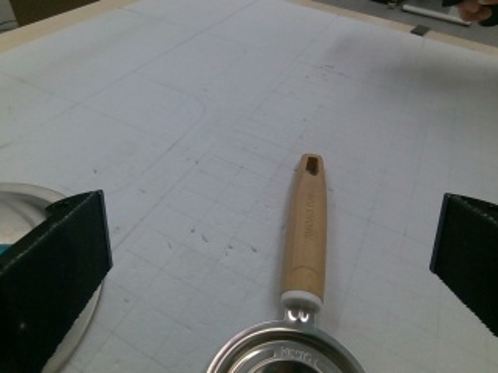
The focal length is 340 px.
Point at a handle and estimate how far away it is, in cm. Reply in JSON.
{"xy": [304, 264], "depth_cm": 17.3}
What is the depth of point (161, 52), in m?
0.37
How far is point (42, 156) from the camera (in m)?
0.24
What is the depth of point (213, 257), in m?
0.19
